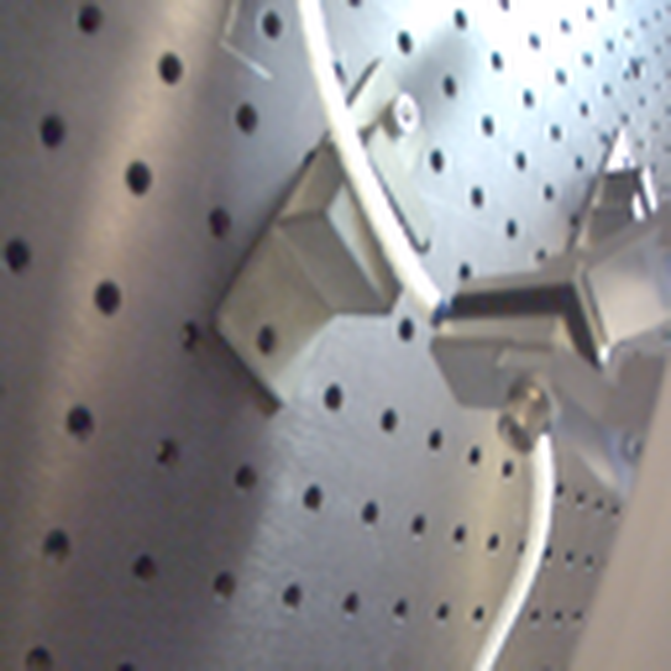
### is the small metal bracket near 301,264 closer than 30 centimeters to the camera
Yes

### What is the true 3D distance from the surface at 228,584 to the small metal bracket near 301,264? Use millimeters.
75

